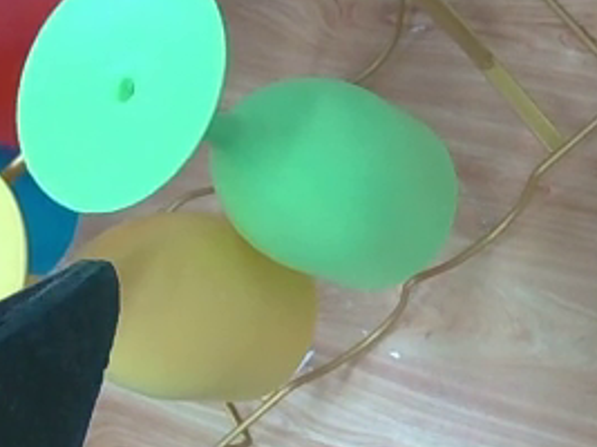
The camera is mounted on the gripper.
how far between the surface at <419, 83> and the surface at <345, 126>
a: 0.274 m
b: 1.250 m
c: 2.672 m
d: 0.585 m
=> a
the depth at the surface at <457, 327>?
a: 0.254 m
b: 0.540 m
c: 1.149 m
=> b
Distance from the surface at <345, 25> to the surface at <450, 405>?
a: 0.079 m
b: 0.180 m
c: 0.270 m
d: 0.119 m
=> c
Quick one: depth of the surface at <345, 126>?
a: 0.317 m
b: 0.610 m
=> a
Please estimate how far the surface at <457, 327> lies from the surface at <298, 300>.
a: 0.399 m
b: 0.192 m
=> b
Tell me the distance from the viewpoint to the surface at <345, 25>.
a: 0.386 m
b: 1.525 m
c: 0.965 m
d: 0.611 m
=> d
